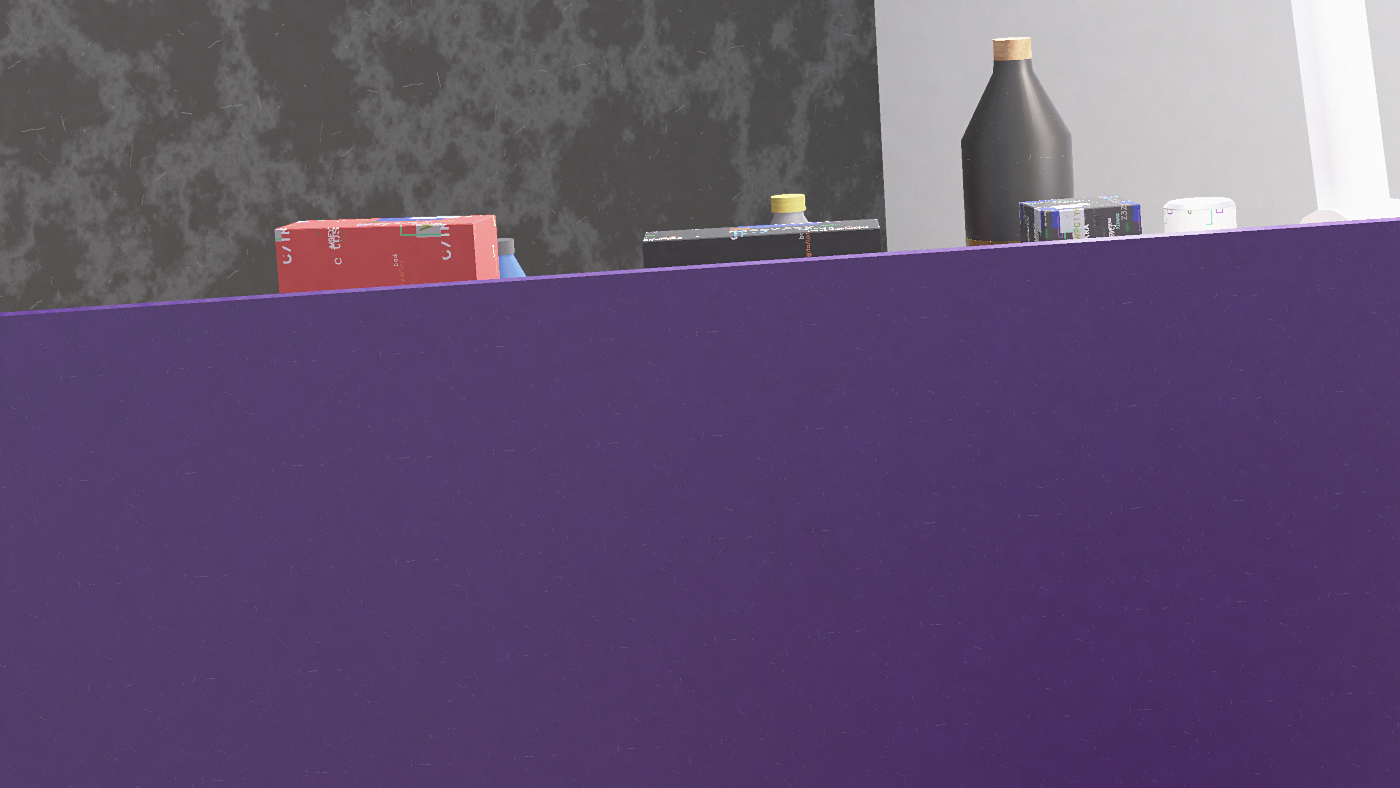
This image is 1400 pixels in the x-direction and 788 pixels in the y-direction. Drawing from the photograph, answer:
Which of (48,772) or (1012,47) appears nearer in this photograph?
(48,772)

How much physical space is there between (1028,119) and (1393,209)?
0.39 metres

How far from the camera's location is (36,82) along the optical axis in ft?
18.72

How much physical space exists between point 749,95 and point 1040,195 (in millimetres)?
3881

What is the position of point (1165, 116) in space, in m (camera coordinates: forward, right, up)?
(6.444, 0.820, 0.489)

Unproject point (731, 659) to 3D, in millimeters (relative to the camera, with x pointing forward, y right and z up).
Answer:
(2524, 22, -183)

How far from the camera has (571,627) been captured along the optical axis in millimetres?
2512

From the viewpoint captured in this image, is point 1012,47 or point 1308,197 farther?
point 1308,197

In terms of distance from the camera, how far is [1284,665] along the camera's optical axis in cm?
255.3

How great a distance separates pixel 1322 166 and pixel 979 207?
1.145 ft

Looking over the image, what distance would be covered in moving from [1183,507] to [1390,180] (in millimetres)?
3690

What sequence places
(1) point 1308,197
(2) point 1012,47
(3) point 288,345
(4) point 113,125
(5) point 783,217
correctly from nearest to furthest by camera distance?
(3) point 288,345
(2) point 1012,47
(5) point 783,217
(4) point 113,125
(1) point 1308,197

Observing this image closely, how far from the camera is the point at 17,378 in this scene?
8.067 ft

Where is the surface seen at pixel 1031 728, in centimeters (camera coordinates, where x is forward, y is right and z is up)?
(254.7, 23.1, -23.3)

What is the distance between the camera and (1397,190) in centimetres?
609.6

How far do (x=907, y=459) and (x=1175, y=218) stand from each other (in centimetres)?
93.8

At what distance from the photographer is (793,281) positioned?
2.49 metres

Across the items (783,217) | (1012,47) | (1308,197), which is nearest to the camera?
(1012,47)

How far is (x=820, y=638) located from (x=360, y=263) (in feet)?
1.81

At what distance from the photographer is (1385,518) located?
2.54 m

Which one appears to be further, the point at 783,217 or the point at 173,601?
the point at 783,217

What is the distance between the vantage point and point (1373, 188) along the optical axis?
10.018 ft

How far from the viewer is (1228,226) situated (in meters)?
3.38
